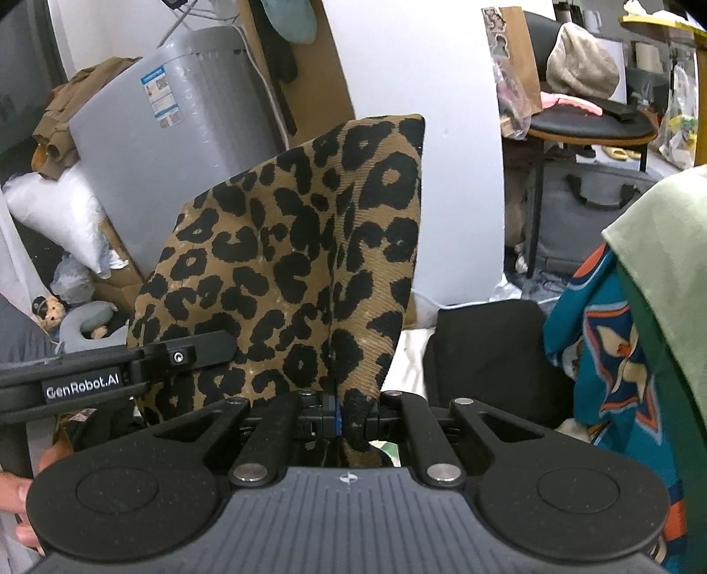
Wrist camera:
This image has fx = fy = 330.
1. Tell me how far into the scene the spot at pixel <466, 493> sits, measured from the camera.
0.053 m
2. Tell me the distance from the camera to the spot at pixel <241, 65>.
0.737 m
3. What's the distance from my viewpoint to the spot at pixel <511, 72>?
0.473 m
